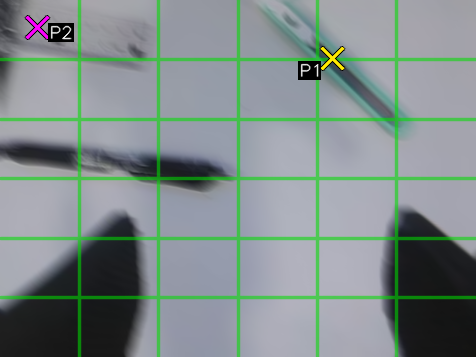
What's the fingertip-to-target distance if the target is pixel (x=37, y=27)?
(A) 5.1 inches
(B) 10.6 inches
(B)
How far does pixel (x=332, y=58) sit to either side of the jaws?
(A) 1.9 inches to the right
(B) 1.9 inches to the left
(A)
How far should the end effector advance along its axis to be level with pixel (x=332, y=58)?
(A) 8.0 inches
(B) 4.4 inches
(A)
